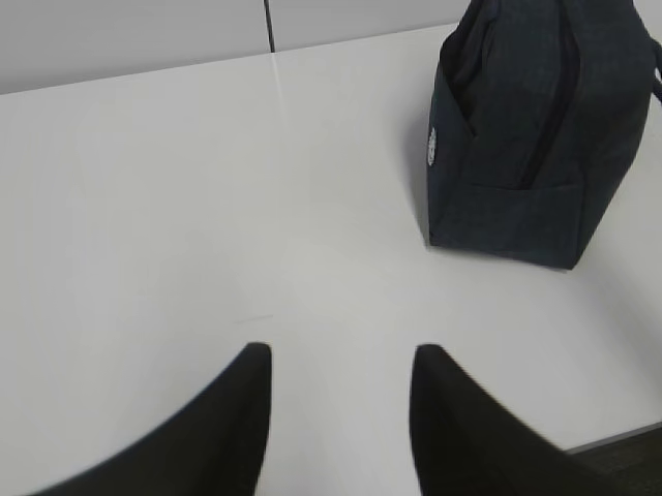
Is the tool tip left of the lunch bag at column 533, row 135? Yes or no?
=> yes
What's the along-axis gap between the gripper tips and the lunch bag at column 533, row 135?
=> 26 centimeters
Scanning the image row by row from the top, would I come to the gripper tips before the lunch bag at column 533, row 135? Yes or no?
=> no
